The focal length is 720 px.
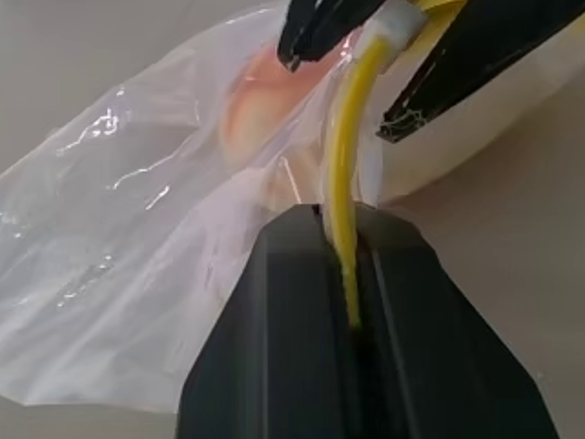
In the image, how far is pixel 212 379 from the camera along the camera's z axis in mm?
69

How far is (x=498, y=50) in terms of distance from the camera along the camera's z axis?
0.379 feet

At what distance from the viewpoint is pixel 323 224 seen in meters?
0.09

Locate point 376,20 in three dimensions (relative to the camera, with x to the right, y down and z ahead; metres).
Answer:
(0.013, -0.031, 0.110)

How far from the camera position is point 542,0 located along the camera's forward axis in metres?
0.11

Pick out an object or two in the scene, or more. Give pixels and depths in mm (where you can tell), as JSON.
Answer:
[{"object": "clear plastic bag", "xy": [90, 230]}, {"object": "orange snack", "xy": [266, 93], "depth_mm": 169}]

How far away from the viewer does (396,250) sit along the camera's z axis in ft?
0.26

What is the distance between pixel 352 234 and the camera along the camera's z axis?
0.08 meters

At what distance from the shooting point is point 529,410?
2.60 inches

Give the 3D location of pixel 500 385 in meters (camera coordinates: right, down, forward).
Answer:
(0.019, 0.015, 0.068)

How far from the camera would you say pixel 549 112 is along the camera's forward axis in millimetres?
199
